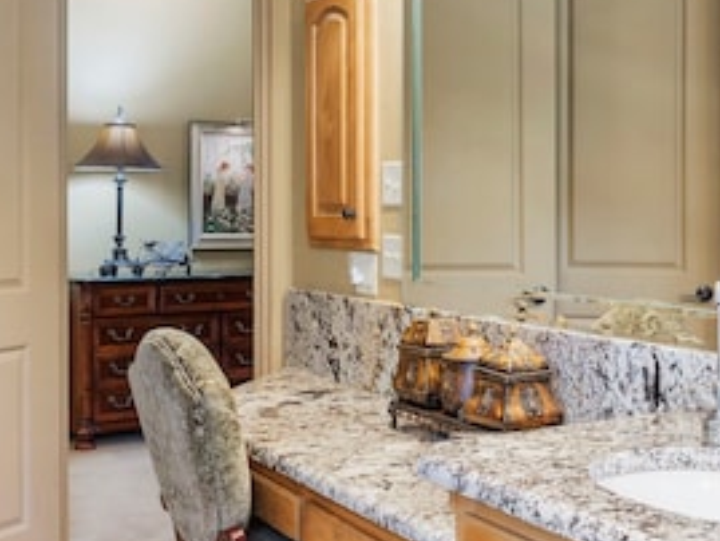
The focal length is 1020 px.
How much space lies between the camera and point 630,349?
1.81 m

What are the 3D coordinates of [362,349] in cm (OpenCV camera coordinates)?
(1, 20, 262)

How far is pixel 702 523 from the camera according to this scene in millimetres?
1039

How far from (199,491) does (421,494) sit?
52cm

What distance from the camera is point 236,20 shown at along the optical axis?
5854 millimetres

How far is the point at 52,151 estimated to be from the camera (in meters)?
3.25

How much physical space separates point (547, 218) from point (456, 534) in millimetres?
879

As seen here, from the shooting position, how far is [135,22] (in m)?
5.58

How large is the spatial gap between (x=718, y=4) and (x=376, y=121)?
1.09 metres

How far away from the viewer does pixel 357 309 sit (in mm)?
2643

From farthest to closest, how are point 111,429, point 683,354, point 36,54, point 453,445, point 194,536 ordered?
point 111,429 → point 36,54 → point 194,536 → point 683,354 → point 453,445

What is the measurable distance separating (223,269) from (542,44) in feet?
12.4

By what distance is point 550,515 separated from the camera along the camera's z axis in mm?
1119

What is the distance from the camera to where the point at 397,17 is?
8.22 feet

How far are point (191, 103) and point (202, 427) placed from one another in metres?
4.10

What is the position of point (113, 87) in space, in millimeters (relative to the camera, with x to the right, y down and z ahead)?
(-1311, -985, 5535)

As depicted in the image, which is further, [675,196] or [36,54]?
[36,54]

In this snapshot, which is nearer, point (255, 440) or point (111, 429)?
point (255, 440)

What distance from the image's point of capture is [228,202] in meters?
5.75

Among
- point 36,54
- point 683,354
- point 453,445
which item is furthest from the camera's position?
point 36,54

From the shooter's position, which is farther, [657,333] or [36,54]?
[36,54]

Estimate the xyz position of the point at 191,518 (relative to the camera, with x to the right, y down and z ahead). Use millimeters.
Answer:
(-321, 474, 2008)

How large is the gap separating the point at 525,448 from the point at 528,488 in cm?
21
